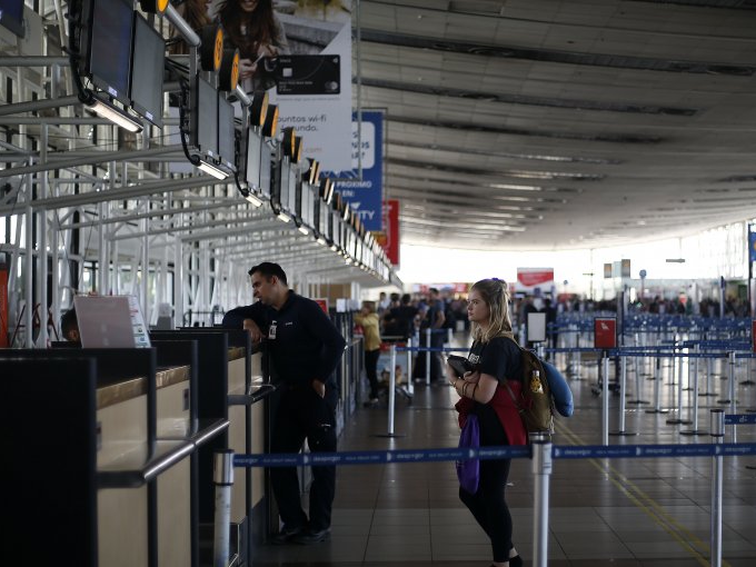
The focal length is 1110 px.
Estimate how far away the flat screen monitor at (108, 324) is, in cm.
453.9
